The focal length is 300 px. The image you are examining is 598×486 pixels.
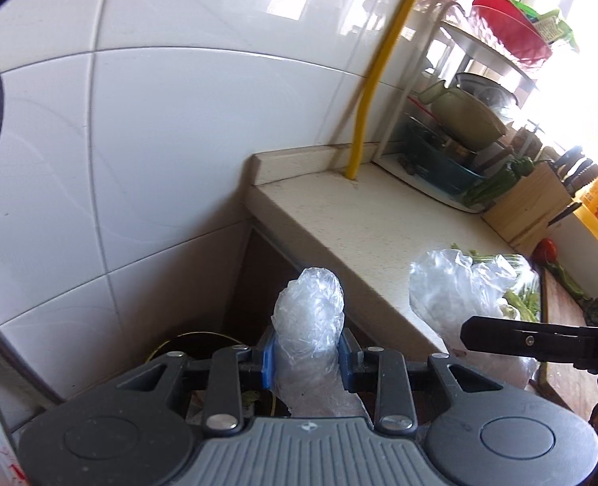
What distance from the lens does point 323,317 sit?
4.97 inches

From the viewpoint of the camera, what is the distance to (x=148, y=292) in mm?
361

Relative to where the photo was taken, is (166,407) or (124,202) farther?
(124,202)

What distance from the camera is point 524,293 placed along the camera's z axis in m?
0.360

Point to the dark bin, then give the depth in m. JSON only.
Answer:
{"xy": [194, 341], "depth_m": 0.471}

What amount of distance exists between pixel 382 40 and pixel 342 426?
1.524 ft

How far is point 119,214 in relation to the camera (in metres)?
0.260

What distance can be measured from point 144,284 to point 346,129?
380 mm

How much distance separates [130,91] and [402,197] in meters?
0.445

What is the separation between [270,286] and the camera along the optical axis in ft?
1.457

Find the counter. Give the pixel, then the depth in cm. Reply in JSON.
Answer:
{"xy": [370, 223], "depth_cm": 39.2}

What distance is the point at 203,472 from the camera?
0.043 meters

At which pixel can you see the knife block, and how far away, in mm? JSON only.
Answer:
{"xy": [532, 203], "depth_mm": 490}

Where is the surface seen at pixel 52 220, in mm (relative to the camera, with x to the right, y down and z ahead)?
(-219, -26, 199)

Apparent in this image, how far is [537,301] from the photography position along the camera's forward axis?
373 millimetres

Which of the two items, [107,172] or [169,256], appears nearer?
[107,172]

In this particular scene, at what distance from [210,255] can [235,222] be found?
0.059 m

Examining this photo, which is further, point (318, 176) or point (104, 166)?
point (318, 176)

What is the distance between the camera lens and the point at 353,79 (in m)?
0.381

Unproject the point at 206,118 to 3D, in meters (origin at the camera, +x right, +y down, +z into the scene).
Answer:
(-0.091, -0.123, 0.268)

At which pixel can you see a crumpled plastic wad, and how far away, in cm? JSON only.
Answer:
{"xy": [309, 307], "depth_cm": 12.8}
